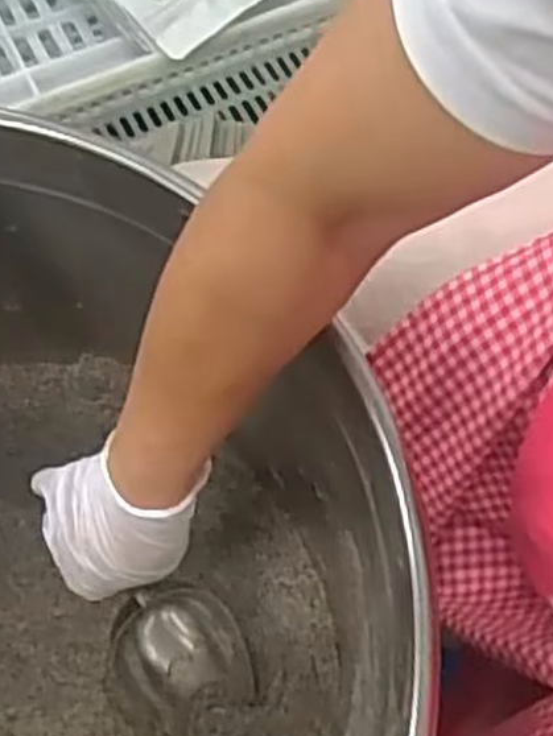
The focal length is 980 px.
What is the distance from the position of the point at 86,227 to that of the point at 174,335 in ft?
0.638

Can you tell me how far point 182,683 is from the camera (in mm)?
696

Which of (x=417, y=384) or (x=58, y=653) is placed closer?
(x=417, y=384)

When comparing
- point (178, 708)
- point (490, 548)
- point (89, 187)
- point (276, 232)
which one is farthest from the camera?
point (178, 708)

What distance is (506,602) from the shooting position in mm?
585

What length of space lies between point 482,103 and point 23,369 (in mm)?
552

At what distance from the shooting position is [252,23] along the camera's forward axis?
2.112ft

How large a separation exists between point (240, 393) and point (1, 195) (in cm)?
22.0

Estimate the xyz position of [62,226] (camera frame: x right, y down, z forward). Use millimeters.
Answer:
(-124, -83, 574)

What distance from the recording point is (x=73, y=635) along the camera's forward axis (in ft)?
2.443

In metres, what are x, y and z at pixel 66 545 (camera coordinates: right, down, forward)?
(-0.116, 0.098, 0.547)

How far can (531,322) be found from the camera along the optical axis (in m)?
0.502

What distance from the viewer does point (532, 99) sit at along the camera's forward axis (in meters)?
0.265

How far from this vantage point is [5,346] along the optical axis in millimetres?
727

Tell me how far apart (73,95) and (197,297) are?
0.935 ft

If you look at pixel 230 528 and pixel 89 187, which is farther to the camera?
pixel 230 528

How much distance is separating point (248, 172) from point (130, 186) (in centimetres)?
16.9

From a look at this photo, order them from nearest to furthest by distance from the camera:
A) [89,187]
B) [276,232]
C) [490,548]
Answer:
[276,232] → [89,187] → [490,548]

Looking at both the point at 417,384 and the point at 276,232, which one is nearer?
the point at 276,232

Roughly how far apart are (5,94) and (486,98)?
17.07 inches

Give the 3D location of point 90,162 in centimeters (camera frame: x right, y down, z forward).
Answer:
(-9.5, -10.5, 50.5)

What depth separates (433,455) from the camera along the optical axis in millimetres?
563

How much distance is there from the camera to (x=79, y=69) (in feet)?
2.083
